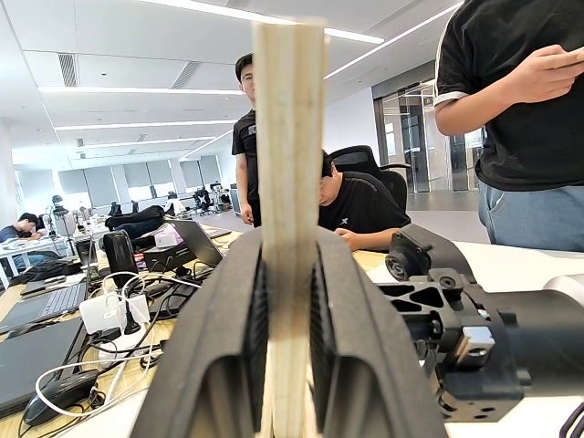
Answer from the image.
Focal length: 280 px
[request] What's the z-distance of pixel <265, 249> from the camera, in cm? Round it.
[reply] The depth is 7 cm.
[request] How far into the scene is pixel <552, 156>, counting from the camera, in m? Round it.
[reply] Approximately 0.68 m.
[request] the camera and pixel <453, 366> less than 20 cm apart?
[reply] Yes.
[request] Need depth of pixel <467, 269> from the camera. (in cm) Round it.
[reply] Roughly 15 cm from the viewpoint.
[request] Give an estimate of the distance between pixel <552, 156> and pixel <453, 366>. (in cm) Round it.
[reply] Roughly 85 cm.
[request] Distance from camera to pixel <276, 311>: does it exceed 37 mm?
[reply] Yes.
